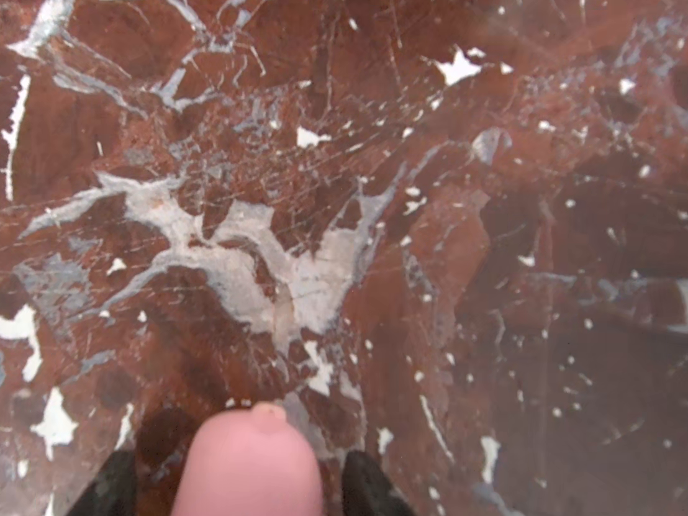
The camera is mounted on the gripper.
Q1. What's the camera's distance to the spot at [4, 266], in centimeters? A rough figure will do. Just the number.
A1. 9

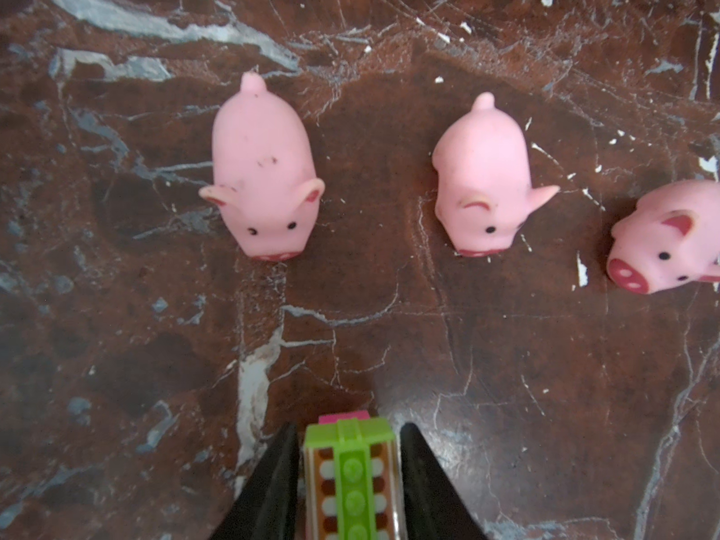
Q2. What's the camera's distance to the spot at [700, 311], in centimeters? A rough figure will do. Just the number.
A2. 14

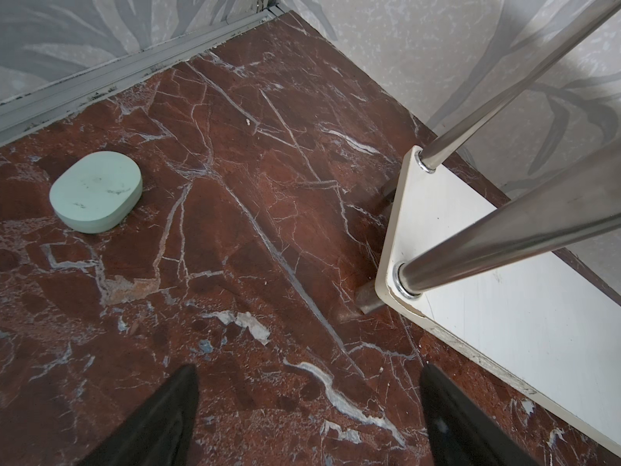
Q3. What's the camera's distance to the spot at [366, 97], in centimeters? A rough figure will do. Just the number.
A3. 45

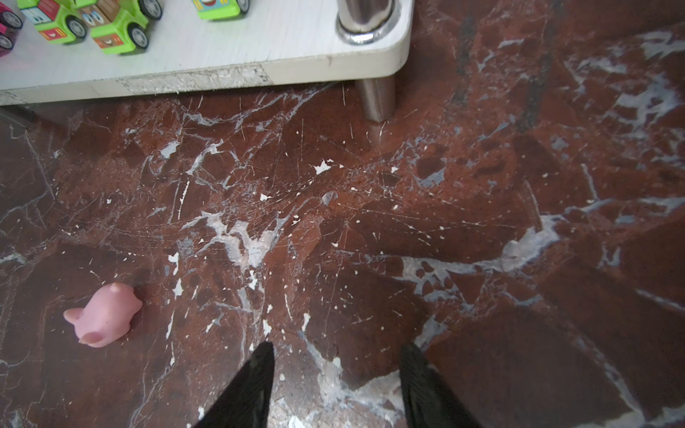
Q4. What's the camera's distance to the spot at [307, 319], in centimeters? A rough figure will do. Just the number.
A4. 16

